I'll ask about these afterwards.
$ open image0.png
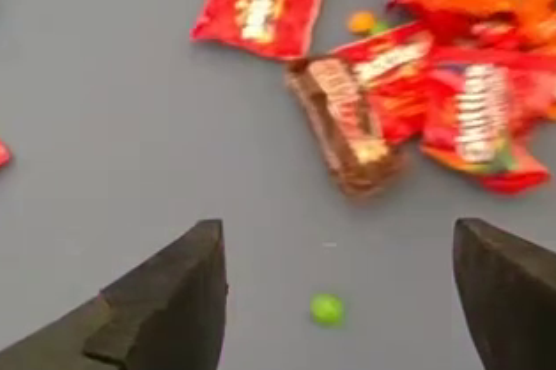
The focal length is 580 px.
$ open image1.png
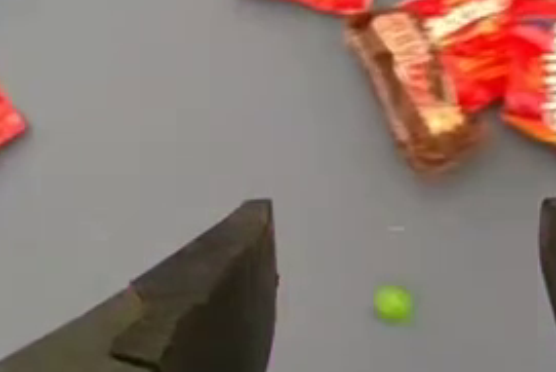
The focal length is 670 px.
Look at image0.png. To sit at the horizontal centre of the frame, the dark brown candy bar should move left.
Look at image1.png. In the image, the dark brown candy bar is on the right.
